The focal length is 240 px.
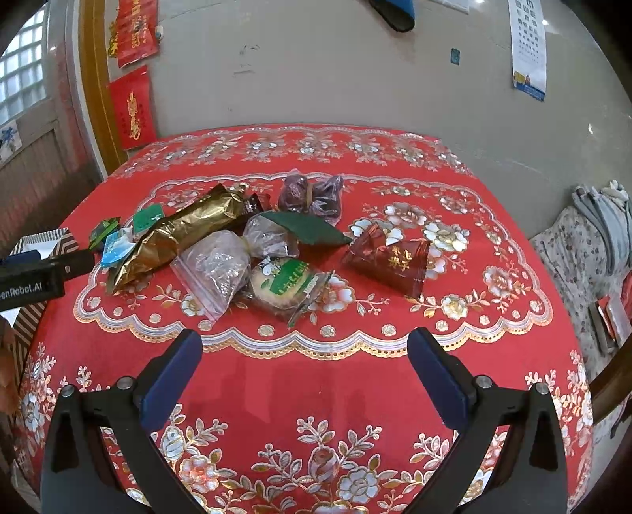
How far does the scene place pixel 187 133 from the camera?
57.1 centimetres

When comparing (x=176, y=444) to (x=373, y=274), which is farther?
(x=373, y=274)

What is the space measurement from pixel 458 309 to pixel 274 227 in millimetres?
187

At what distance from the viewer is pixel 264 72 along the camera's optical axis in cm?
47.6

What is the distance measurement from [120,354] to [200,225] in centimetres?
14.2

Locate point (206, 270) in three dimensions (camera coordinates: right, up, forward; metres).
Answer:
(-0.076, -0.009, 0.182)

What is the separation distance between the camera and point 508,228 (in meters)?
0.27

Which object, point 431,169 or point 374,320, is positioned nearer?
point 374,320

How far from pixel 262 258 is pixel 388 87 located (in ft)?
1.90

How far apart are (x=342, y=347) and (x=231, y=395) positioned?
0.09 m

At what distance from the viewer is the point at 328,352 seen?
0.17 metres

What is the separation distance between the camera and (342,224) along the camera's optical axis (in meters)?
0.27

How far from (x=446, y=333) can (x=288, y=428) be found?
0.15 meters

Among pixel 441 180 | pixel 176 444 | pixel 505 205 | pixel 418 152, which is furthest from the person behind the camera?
pixel 505 205

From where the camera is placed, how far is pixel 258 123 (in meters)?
0.58

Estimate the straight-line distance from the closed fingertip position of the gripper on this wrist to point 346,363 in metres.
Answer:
0.06

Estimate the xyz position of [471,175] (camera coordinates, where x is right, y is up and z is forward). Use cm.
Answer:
(34.9, 17.4, 39.5)

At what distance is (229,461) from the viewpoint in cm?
11.2

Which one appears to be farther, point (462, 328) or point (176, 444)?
point (462, 328)

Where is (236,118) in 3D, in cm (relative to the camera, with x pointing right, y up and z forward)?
(-18.2, 38.1, 56.5)

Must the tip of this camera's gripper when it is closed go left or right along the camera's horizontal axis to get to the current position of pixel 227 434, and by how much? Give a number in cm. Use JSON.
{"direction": "left", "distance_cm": 5.1}

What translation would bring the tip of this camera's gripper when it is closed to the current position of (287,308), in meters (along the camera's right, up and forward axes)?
(-0.013, 0.001, 0.047)

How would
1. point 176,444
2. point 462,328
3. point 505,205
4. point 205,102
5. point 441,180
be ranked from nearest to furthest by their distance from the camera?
point 176,444 → point 462,328 → point 441,180 → point 205,102 → point 505,205

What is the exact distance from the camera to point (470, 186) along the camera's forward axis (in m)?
0.35

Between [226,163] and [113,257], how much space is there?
10.51 inches

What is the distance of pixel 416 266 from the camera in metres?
0.19

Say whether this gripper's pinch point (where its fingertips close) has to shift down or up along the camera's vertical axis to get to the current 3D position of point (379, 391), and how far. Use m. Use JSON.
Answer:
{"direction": "down", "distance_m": 0.056}
